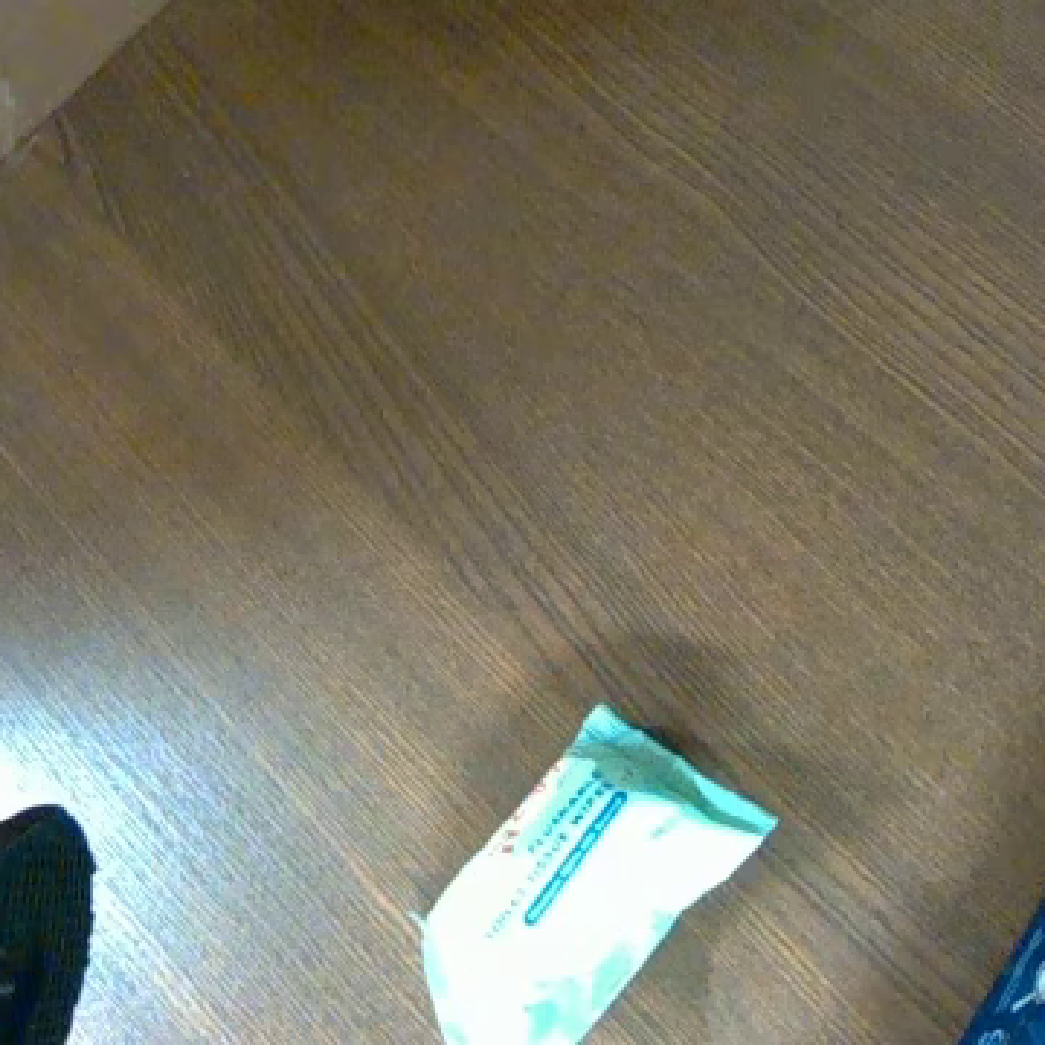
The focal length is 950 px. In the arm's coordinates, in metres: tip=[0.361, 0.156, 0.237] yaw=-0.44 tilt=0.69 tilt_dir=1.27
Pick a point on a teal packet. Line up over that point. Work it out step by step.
Teal packet: pixel (625, 837)
Spot straight below the gripper: (684, 780)
Gap right in the image ≈ -0.017 m
Gap up in the image ≈ -0.017 m
Image right, in the arm's axes = (cos(yaw), sin(yaw)) = (cos(-0.44), sin(-0.44)) = (0.905, -0.426)
Image up, in the arm's axes = (-sin(yaw), cos(yaw)) = (0.426, 0.905)
Move = gap right * image right + gap up * image up = -0.017 * (0.905, -0.426) + (-0.017) * (0.426, 0.905) = (-0.023, -0.008) m
Target = tip + move = (0.361, 0.156) + (-0.023, -0.008) = (0.338, 0.148) m
Distance to move = sqrt((-0.023)^2 + (-0.008)^2) = 0.024 m
Lined up to begin with (within 0.02 m)? 0.024 >= 0.02, so no
